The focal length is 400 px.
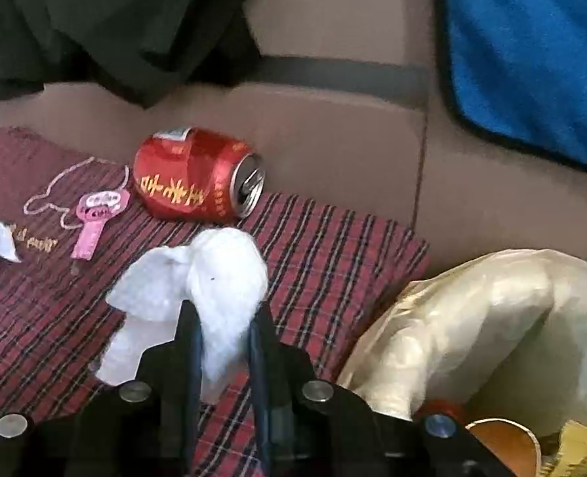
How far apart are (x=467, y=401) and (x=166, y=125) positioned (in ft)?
1.268

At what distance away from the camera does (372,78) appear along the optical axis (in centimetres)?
25.1

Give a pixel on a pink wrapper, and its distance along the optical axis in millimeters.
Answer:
[95,217], 316 millimeters

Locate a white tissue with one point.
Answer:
(213, 282)

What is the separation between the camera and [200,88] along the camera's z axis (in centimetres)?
31.2

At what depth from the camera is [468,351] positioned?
0.851 ft

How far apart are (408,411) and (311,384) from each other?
143 millimetres

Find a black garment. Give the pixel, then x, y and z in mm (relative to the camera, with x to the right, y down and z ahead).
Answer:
(108, 7), at (-132, -172, 240)

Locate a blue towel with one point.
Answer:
[586, 27]

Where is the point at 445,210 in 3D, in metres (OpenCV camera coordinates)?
(0.114, -0.019, 0.285)

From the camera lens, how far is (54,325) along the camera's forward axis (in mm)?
246

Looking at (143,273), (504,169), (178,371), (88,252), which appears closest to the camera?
(178,371)

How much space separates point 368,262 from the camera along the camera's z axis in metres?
0.281

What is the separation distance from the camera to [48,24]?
284mm

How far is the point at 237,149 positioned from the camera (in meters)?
0.296

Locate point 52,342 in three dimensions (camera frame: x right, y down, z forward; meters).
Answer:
(-0.163, 0.076, 0.236)

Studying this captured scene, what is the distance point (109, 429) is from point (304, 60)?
259mm

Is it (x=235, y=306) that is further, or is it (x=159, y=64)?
(x=159, y=64)

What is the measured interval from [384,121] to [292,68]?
0.245 ft

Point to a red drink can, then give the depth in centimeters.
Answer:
[193,184], 30.0 centimeters

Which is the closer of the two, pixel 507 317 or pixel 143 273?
pixel 143 273

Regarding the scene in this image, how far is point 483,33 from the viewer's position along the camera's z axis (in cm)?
18.3

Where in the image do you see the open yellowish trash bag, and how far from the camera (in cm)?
(521,308), 25.0 cm
